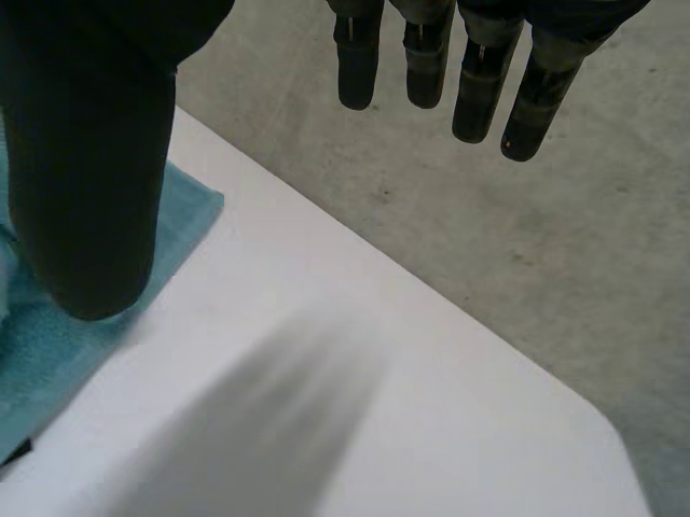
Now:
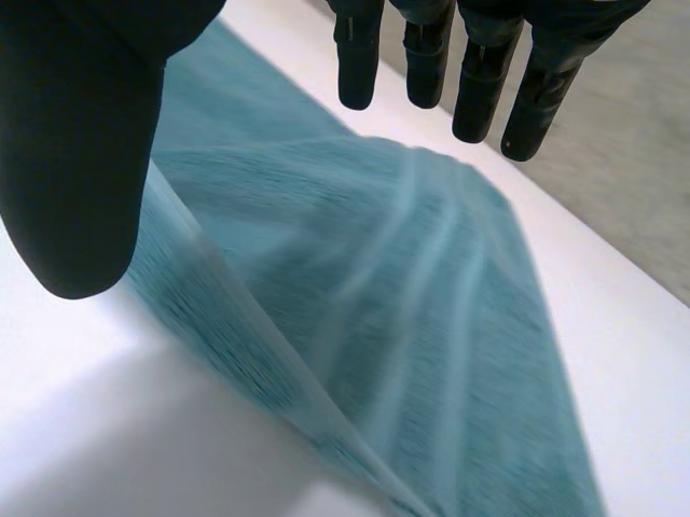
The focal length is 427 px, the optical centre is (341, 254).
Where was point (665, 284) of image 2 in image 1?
[507, 338]
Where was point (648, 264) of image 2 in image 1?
[490, 320]
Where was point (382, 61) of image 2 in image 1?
[216, 134]
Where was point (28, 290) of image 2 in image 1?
out of view
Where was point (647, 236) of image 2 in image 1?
[485, 294]
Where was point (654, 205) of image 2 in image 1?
[486, 264]
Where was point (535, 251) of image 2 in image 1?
[379, 326]
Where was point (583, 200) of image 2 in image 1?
[425, 264]
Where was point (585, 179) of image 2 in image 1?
[424, 243]
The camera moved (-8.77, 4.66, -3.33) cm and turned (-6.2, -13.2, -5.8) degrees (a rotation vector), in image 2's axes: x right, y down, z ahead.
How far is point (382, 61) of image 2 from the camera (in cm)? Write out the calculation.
Same point in image 1: (216, 134)
Lens distortion: small
With the camera's turn undone = (216, 134) rotated by (6.2, 13.2, 5.8) degrees = (330, 81)
Disparity in x = 330 - 382 = -52 px
Pixels from centre = 330 - 341 = -11 px
Depth = (focal length * move right - pixels from centre * move ahead) / disparity = (427 * (-8.77) - (-11) * (-3.33)) / (-52) = (-3744.79 - 36.63) / (-52) = -3781.42 / (-52) = 72.7 cm
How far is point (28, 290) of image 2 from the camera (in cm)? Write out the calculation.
Same point in image 1: out of view, so can't triangulate
Estimated depth ≈ 30.7 cm
